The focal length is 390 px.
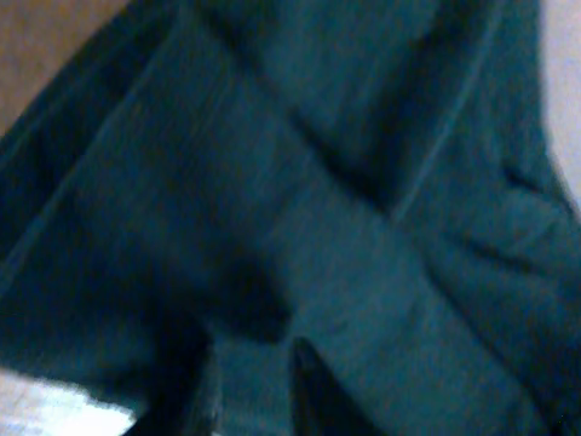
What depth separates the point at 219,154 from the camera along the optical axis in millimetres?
97

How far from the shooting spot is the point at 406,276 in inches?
5.67

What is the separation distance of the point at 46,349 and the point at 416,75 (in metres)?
0.124

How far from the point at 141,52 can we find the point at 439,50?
89mm

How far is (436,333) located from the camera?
0.541 feet

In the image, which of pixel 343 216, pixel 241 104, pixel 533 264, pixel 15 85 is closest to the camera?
pixel 15 85

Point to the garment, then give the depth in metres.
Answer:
(329, 242), 0.122 metres

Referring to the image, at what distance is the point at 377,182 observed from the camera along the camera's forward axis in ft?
0.412

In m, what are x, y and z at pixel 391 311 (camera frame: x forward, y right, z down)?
(0.145, 0.036, 0.034)

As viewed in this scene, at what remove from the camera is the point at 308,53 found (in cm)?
10.5

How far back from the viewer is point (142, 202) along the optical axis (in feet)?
0.290

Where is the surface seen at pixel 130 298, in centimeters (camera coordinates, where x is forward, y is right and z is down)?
(9.1, -3.9, 1.9)

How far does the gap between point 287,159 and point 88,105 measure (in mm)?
52

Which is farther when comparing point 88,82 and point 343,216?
point 343,216

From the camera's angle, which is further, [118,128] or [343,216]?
[343,216]

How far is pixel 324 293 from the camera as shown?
125mm

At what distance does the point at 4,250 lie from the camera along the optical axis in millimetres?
75

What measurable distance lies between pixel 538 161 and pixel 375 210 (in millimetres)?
98
